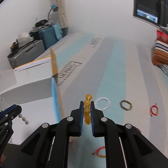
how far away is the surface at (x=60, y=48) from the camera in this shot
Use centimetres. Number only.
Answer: 77
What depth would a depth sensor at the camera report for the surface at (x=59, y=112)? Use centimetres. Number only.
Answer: 23
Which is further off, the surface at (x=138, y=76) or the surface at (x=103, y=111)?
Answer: surface at (x=138, y=76)
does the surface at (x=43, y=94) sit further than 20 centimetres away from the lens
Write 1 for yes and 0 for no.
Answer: 1
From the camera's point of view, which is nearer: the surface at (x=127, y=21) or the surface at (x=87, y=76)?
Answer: surface at (x=87, y=76)
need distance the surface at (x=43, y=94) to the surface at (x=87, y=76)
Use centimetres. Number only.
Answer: 26
